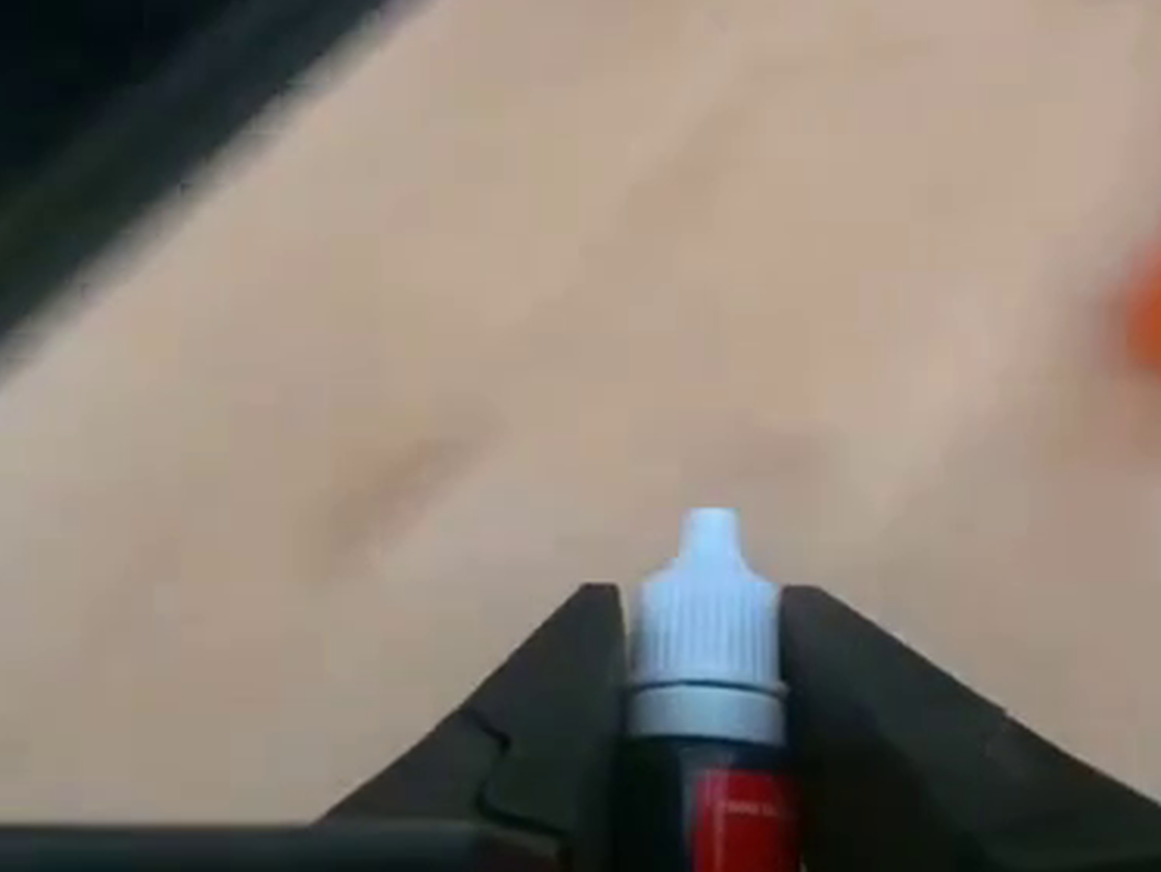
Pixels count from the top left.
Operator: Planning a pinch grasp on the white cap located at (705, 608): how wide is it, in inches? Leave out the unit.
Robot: 0.5
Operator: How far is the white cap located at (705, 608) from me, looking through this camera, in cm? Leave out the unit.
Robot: 9.4
